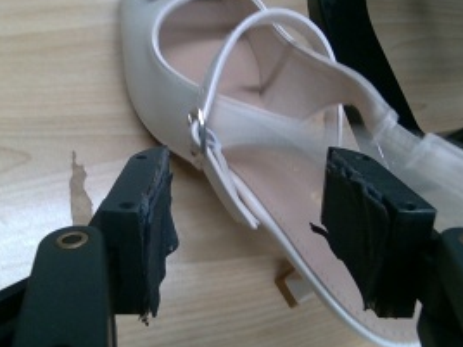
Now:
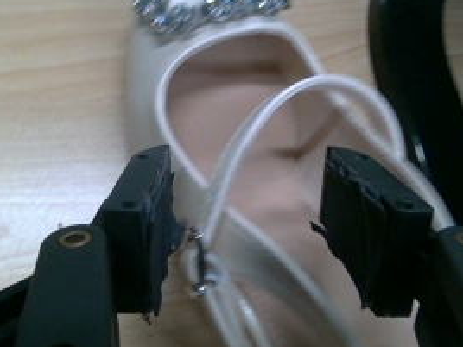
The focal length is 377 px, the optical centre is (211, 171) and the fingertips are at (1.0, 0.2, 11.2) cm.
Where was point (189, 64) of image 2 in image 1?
[172, 19]
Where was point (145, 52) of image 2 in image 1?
[138, 8]
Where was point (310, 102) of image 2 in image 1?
[265, 42]
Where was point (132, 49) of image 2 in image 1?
[125, 11]
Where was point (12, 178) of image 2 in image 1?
[31, 117]
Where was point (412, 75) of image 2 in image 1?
[344, 35]
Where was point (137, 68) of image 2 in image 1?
[131, 23]
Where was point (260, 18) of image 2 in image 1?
out of view
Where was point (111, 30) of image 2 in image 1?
[102, 2]
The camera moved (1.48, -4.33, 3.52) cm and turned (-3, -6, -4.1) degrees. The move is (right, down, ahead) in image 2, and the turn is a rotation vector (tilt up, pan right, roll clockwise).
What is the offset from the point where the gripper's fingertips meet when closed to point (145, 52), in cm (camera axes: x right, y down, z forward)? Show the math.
Match in image 1: (138, 8)
Lens distortion: small
With the camera's turn undone = (138, 8) rotated by (3, 6, 4.1) degrees = (190, -17)
Shift in y = -17 - 52 = -69 px
Pixels from centre = -17 - 171 = -188 px
Depth = (focal length * move down - pixels from centre * move ahead) / shift = (377 * (-4.33) - (-188) * 3.52) / (-69) = (-1632.41 - (-661.76)) / (-69) = -970.65 / (-69) = 14.1 cm
Right of the camera = (x - centre x) * depth / focal length = (145 - 211) * 14.1 / 377 = -2.5 cm
Down from the camera = (y - centre y) * depth / focal length = (52 - 171) * 14.1 / 377 = -4.5 cm
Offset = (right, down, depth) - fingertips = (-2.5, -4.5, 14.1) - (1.0, 0.2, 11.2) = (-3.5, -4.7, 2.9) cm
Between the fingers? no
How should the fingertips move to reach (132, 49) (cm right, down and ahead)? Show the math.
Match in image 1: (125, 11)
Lens distortion: small
With the camera's turn undone = (125, 11) rotated by (3, 6, 4.1) degrees = (176, -14)
Shift in y = -14 - 49 = -63 px
Pixels from centre = -14 - 171 = -185 px
Depth = (focal length * move down - pixels from centre * move ahead) / shift = (377 * (-4.33) - (-185) * 3.52) / (-63) = (-1632.41 - (-651.2)) / (-63) = -981.21 / (-63) = 15.6 cm
Right of the camera = (x - centre x) * depth / focal length = (132 - 211) * 15.6 / 377 = -3.3 cm
Down from the camera = (y - centre y) * depth / focal length = (49 - 171) * 15.6 / 377 = -5.0 cm
Offset = (right, down, depth) - fingertips = (-3.3, -5.0, 15.6) - (1.0, 0.2, 11.2) = (-4.3, -5.2, 4.4) cm
Between the fingers? no
